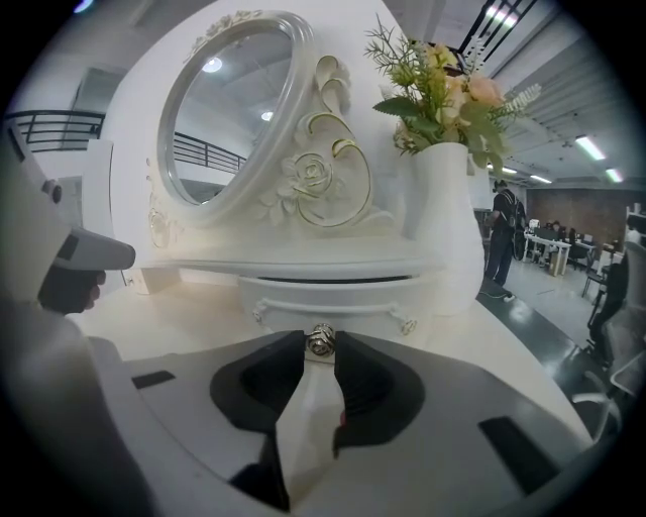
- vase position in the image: (444, 223)
